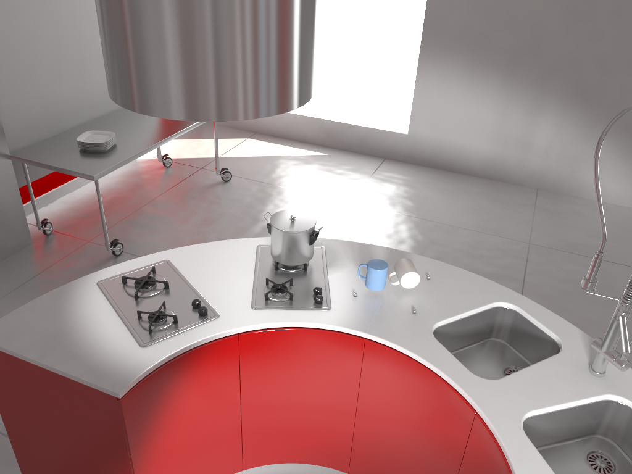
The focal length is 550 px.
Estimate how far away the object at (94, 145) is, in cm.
379.4
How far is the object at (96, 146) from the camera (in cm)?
380.0
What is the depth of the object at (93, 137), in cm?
377.9
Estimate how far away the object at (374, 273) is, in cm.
214.1
